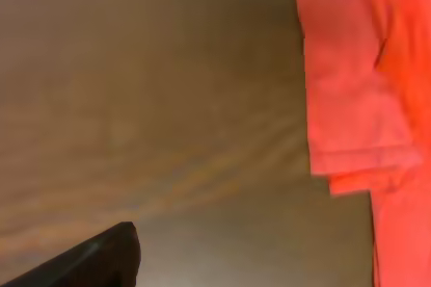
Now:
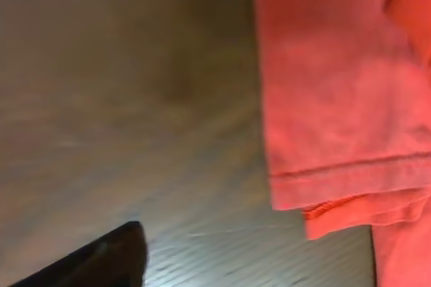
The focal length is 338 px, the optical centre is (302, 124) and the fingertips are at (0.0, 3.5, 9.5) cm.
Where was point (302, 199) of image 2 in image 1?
[328, 168]
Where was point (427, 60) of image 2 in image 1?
[399, 94]
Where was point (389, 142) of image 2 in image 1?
[379, 139]
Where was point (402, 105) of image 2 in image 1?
[385, 118]
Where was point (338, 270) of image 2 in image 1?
[348, 218]
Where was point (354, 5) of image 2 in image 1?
[358, 64]
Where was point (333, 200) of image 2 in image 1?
[347, 171]
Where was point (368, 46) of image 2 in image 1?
[365, 86]
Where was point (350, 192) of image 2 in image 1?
[357, 166]
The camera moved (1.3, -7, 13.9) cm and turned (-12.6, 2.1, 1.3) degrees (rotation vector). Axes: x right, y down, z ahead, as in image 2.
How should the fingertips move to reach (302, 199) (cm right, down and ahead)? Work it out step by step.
Match in image 1: (328, 168)
Lens distortion: small
Without the rotation = (328, 168) rotated by (12.6, -2.1, -1.3) degrees = (316, 93)
Shift in y = 93 − 199 = -106 px
Pixels from centre = 93 − 124 = -31 px
Depth = (focal length × move down − pixels from centre × move ahead) ÷ shift = (338 × (-7) − (-31) × 13.9) ÷ (-106) = (-2366 − (-430.9)) ÷ (-106) = -1935.1 ÷ (-106) = 18.3 cm
Right of the camera = (x − centre x) × depth ÷ focal length = (302 − 302) × 18.3 ÷ 338 = 0.0 cm
Down from the camera = (y − centre y) × depth ÷ focal length = (199 − 124) × 18.3 ÷ 338 = 4.1 cm
From the fingertips = (right, down, depth) − fingertips = (0.0, 4.1, 18.3) − (0.0, 3.5, 9.5) = (0.0, 0.6, 8.8) cm
Is that point where the fingertips would close? no
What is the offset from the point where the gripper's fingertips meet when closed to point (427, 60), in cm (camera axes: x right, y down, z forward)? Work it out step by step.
Match in image 1: (399, 94)
Lens distortion: small
Without the rotation = (399, 94) rotated by (12.6, -2.1, -1.3) degrees = (388, 15)
Shift in y = 15 − 60 = -45 px
Pixels from centre = 15 − 124 = -109 px
Depth = (focal length × move down − pixels from centre × move ahead) ÷ shift = (338 × (-7) − (-109) × 13.9) ÷ (-45) = (-2366 − (-1515.1)) ÷ (-45) = -850.9 ÷ (-45) = 18.9 cm
Right of the camera = (x − centre x) × depth ÷ focal length = (427 − 302) × 18.9 ÷ 338 = 7.0 cm
Down from the camera = (y − centre y) × depth ÷ focal length = (60 − 124) × 18.9 ÷ 338 = -3.6 cm
From the fingertips = (right, down, depth) − fingertips = (7.0, -3.6, 18.9) − (0.0, 3.5, 9.5) = (7.0, -7.1, 9.4) cm
Is that point where the fingertips would close? no
